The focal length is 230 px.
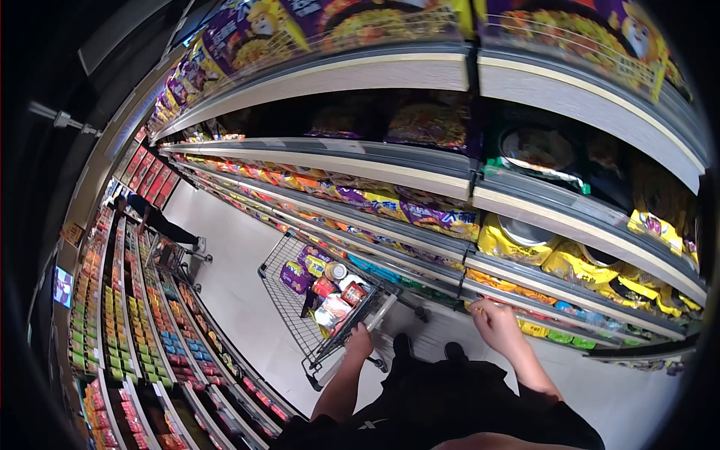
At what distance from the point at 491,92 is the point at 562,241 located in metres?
0.392

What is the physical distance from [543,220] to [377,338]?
4.904ft

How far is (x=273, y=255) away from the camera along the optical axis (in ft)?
4.223

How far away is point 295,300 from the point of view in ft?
4.250

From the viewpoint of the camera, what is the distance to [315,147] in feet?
1.503

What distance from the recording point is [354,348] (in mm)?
621

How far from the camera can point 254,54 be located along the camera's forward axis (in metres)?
0.261

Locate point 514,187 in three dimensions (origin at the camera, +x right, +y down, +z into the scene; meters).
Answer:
(0.221, -0.057, 0.280)

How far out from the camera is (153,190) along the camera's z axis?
3217 mm

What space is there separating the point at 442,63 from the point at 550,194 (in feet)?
0.803

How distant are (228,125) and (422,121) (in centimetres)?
68.2

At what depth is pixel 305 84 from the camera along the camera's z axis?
0.260 meters

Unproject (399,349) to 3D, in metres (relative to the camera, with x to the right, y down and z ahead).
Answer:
(0.248, 0.828, 1.395)

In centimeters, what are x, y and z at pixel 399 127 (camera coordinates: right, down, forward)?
(6.0, -16.4, 35.2)

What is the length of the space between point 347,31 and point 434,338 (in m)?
1.592

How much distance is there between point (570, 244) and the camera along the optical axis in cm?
33.8

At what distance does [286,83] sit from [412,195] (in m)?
0.346

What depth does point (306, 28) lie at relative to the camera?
19.7cm
